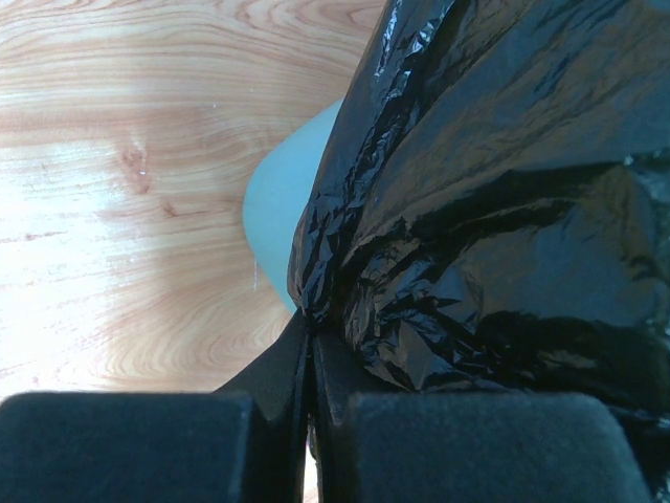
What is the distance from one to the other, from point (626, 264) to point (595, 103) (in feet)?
0.08

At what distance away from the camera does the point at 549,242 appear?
0.07 meters

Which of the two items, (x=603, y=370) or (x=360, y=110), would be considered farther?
(x=360, y=110)

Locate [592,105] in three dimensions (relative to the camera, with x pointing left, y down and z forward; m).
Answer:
(-0.040, -0.023, 0.072)

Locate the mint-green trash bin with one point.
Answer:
(285, 210)

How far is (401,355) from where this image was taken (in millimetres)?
91

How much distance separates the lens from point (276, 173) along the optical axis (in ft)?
0.85

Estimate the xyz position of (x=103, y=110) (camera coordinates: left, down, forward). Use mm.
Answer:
(131, -79, 247)

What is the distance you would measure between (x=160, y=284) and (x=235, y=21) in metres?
0.17

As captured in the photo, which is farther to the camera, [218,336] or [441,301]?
[218,336]

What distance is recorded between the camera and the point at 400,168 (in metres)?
0.10

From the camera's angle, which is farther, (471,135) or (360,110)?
(360,110)

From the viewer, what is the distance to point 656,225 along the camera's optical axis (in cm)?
6.3

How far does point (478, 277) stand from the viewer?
3.21 inches

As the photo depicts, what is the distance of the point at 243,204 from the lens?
28.2cm

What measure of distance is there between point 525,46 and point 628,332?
0.05 m

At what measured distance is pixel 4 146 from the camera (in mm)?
229

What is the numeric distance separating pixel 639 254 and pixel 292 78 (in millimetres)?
262
